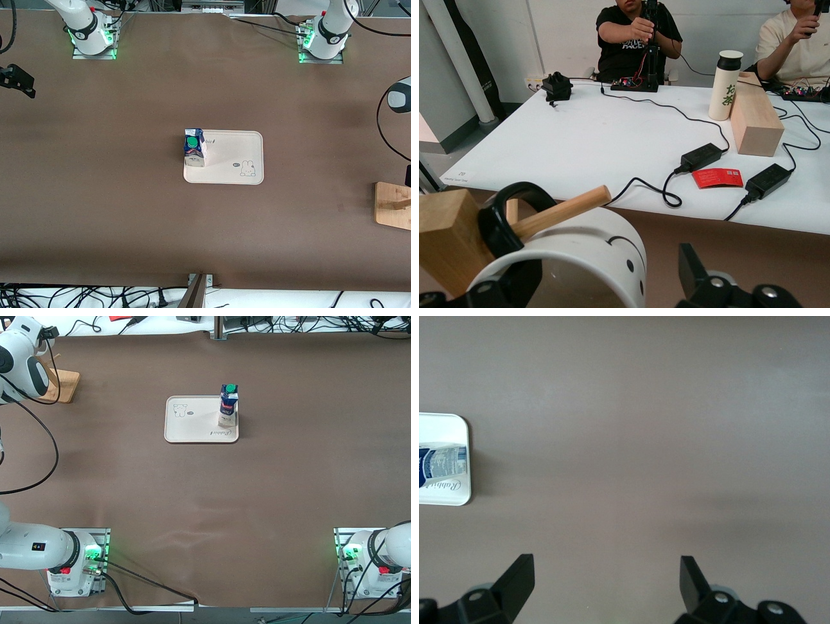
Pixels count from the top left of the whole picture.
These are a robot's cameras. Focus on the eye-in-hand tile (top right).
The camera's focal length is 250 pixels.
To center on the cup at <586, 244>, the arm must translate left.
